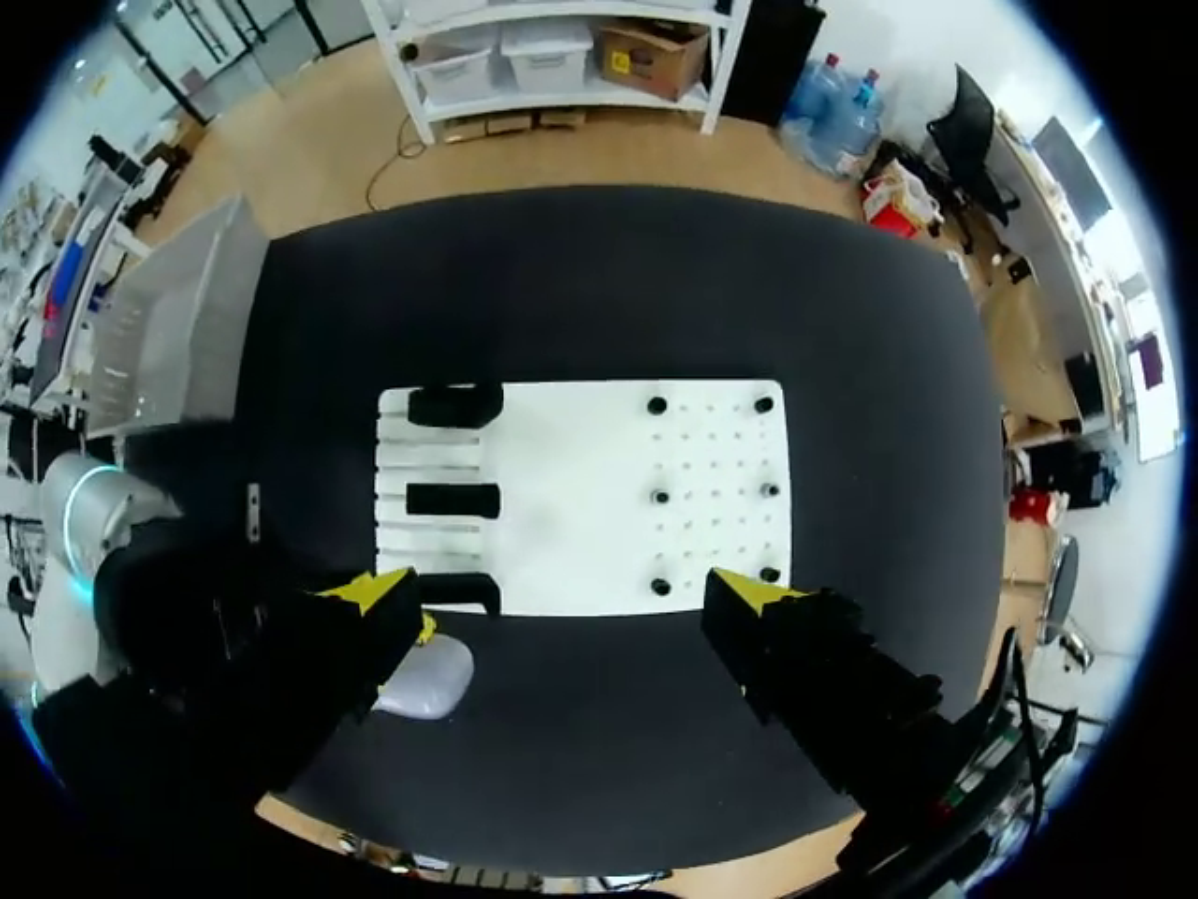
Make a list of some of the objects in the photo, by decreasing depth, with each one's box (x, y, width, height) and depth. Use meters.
- white pegboard: [376, 380, 416, 236], 0.255 m
- black plastic part: [408, 384, 96, 45], 0.235 m
- black plastic part: [406, 483, 96, 36], 0.228 m
- black plastic part: [417, 573, 85, 45], 0.223 m

